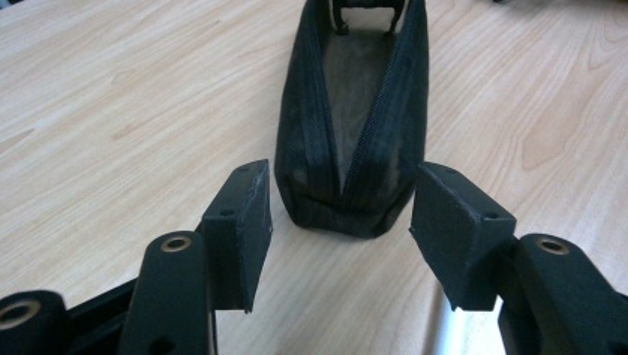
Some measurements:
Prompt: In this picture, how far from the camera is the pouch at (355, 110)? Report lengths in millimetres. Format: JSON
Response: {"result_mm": 228}

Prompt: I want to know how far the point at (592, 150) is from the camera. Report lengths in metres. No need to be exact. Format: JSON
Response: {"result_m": 0.21}

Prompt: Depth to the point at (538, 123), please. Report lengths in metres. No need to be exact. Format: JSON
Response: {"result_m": 0.22}

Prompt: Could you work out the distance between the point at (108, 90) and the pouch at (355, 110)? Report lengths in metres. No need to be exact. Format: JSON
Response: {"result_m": 0.19}

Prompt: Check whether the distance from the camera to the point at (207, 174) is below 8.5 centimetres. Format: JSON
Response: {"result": false}

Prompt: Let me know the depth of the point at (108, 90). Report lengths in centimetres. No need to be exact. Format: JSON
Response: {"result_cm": 25}

